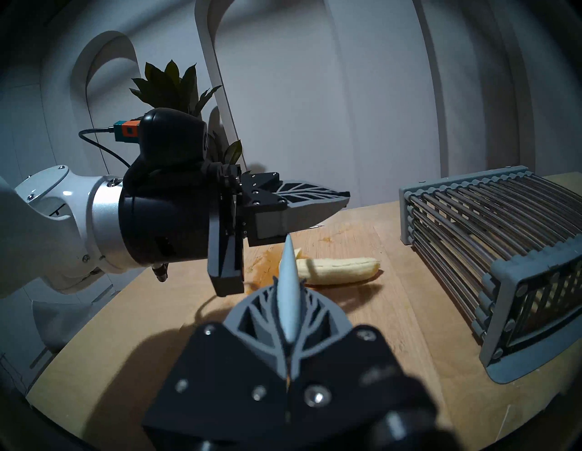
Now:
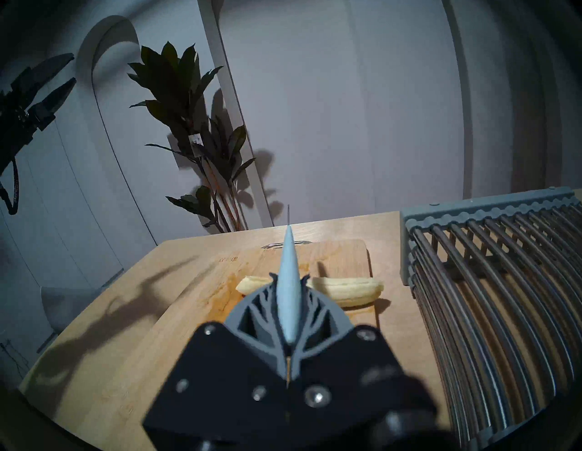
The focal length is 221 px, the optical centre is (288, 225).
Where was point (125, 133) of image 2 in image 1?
[118, 147]
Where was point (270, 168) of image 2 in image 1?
hidden
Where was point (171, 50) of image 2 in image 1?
[174, 68]
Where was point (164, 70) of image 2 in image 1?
[167, 87]
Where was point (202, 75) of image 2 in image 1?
[200, 93]
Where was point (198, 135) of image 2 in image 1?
hidden
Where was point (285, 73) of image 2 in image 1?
[277, 94]
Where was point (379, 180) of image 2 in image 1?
[365, 189]
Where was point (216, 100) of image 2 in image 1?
[213, 117]
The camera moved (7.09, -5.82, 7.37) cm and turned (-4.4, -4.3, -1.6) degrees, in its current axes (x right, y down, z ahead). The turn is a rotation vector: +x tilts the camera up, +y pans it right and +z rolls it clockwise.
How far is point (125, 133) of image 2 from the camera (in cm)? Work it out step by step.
Match in image 1: (118, 147)
Lens distortion: too large to triangulate
Depth by eye ≈ 165.6 cm
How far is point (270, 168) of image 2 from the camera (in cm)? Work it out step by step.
Match in image 1: hidden, so can't triangulate
Depth by eye ≈ 158.8 cm
